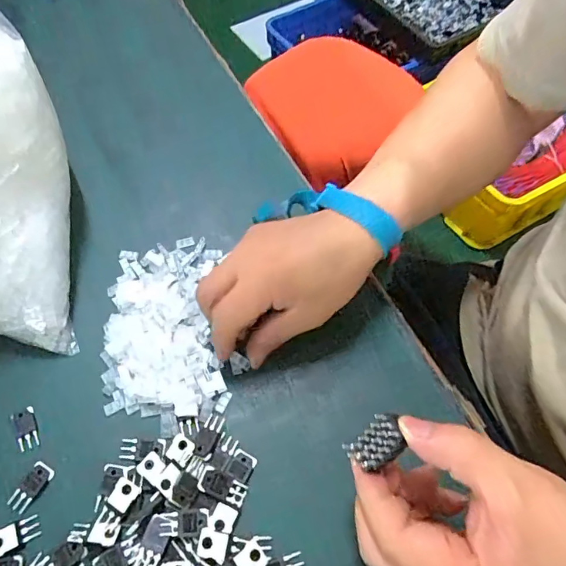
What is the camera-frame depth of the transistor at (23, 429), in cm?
33.3
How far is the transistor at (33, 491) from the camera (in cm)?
31.2
